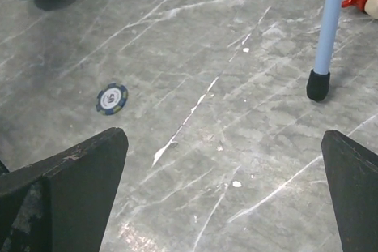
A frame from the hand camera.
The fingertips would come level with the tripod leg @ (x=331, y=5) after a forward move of 15.2 centimetres.
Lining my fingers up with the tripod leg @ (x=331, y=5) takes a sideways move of 8.2 centimetres right.
